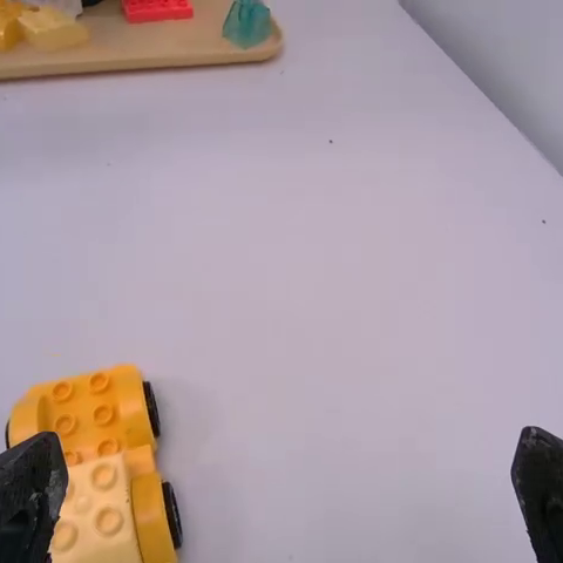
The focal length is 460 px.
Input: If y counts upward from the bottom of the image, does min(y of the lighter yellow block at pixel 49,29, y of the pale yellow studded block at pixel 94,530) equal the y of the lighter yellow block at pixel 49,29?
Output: No.
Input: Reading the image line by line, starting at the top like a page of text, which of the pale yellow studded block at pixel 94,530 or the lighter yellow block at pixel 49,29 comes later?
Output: The pale yellow studded block.
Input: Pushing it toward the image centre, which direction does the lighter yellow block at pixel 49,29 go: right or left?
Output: Right.
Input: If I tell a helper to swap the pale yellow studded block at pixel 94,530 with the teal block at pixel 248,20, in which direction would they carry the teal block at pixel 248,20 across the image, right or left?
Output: Left.
